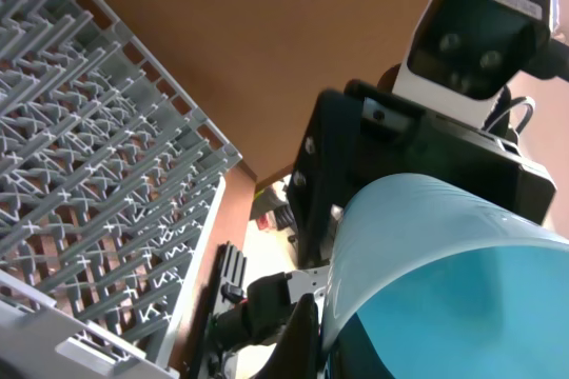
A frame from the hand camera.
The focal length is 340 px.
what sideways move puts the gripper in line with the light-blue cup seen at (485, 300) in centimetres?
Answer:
It comes to 5.9 cm to the right.
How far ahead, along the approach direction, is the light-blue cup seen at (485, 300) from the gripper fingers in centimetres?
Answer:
Approximately 2.4 cm.
